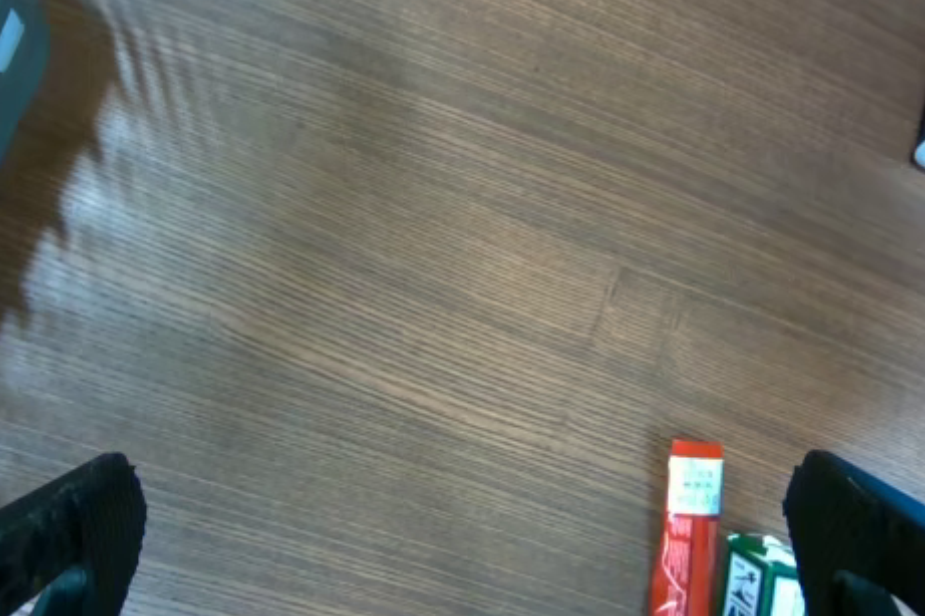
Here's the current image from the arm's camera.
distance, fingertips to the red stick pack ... 25 cm
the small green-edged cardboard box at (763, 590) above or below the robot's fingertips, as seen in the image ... Below
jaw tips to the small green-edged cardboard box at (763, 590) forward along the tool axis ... 11 cm
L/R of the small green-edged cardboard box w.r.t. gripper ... Right
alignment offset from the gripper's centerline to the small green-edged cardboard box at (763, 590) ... 12 cm to the right / 17 cm down
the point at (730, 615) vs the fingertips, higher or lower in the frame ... Lower
